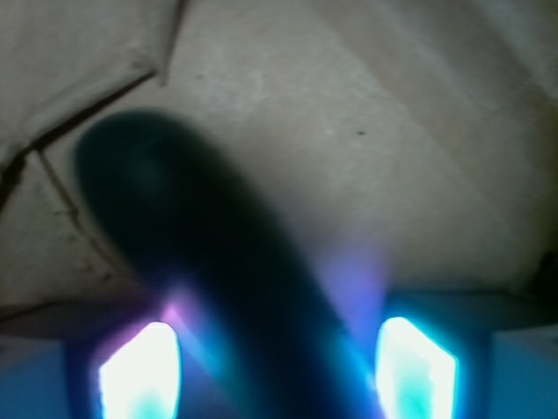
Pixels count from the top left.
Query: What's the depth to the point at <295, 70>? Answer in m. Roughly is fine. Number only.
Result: 0.06
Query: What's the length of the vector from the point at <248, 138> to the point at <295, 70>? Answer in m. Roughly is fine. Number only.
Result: 0.02
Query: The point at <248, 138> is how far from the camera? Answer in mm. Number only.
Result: 67
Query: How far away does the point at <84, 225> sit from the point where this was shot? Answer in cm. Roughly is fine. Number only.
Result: 7
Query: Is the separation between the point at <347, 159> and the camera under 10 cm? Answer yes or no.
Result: yes
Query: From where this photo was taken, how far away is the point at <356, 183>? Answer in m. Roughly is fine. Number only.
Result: 0.07
